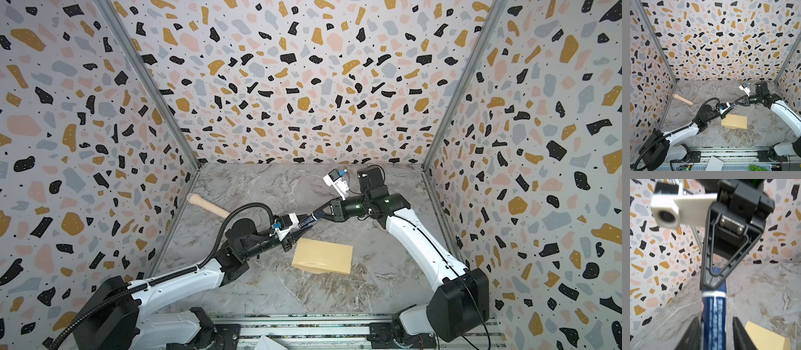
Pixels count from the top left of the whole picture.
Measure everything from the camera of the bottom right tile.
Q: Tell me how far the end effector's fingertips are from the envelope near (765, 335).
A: Approximately 280 mm
